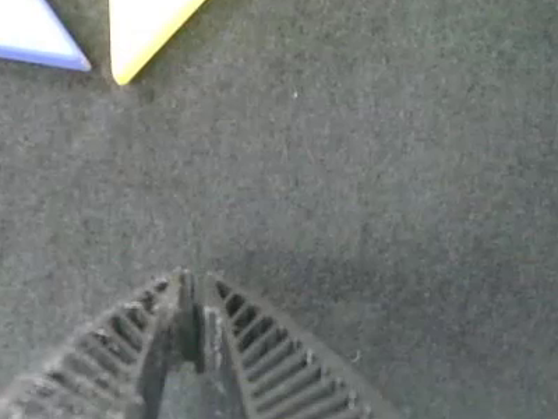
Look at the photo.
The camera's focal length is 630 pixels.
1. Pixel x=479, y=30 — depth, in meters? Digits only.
0.141
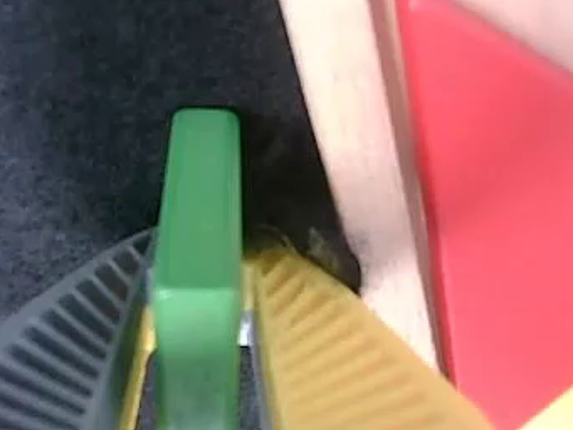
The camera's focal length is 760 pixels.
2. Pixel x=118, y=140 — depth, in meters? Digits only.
0.103
